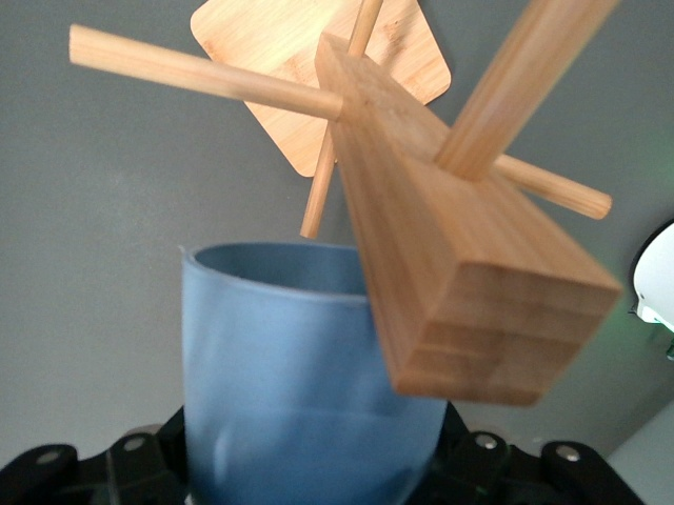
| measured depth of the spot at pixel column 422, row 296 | 2.5 in |
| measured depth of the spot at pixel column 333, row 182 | 16.0 in |
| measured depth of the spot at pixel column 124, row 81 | 13.4 in |
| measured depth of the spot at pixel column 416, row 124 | 4.5 in |
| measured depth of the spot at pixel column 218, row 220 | 16.3 in |
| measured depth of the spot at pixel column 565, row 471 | 3.7 in |
